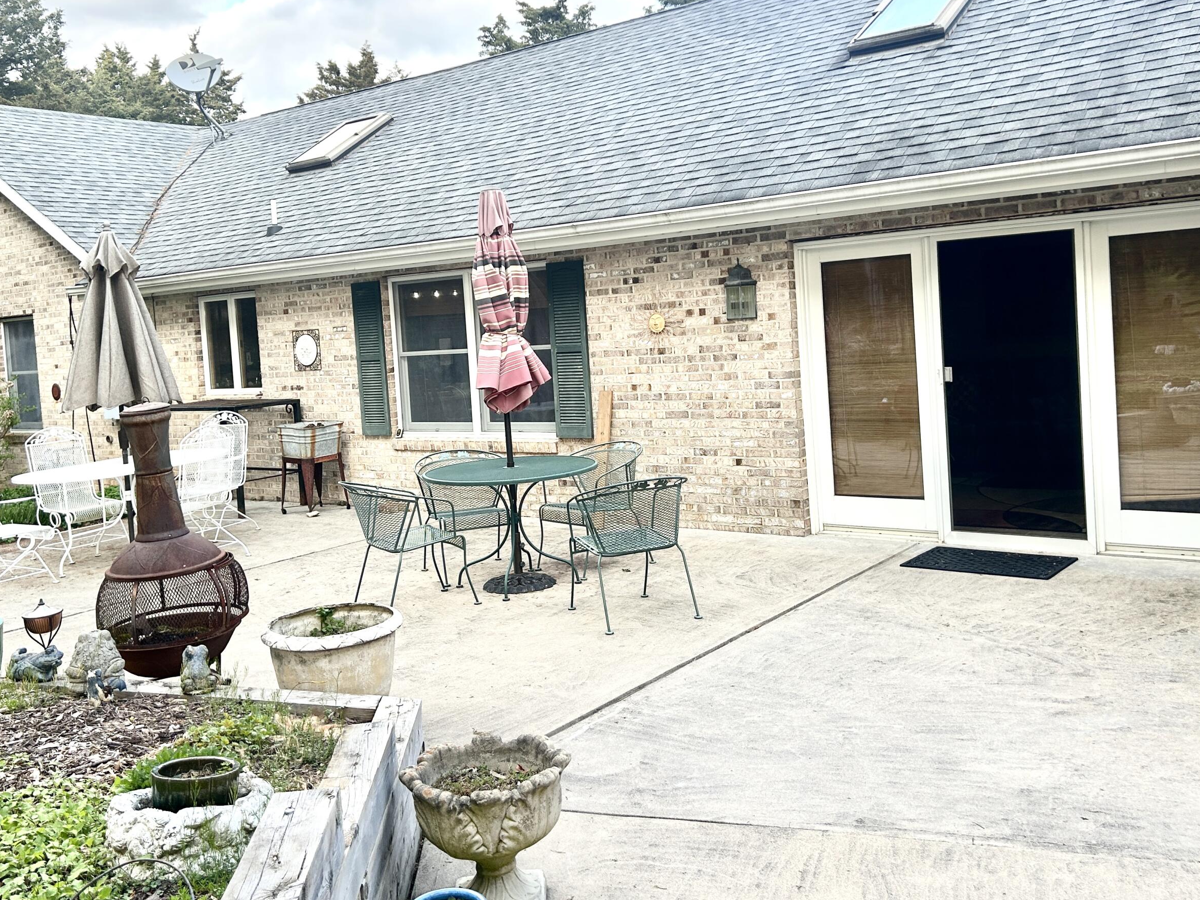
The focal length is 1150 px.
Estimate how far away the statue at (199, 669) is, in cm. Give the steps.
Endpoints: (198, 644), (198, 693)
True size ~ 20.6 cm
Size in pixels = 693 - 644 = 49 px
Depth = focal length * true size / size in pixels = 1150 * 20.6 / 49 = 483.5 cm
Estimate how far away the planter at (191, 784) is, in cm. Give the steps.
Endpoints: (151, 787), (238, 776)
True size ~ 21.7 cm
Size in pixels = sqrt((238 - 151)**2 + (787 - 776)**2) = 88 px
Depth = focal length * true size / size in pixels = 1150 * 21.7 / 88 = 283.6 cm
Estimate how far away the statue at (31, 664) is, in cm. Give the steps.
Endpoints: (8, 664), (60, 664)
True size ~ 22.8 cm
Size in pixels = 60 - 8 = 52 px
Depth = focal length * true size / size in pixels = 1150 * 22.8 / 52 = 504.2 cm
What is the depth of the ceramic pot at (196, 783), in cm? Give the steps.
Endpoints: (151, 780), (241, 771)
True size ~ 22.4 cm
Size in pixels = sqrt((241 - 151)**2 + (780 - 771)**2) = 90 px
Depth = focal length * true size / size in pixels = 1150 * 22.4 / 90 = 286.2 cm
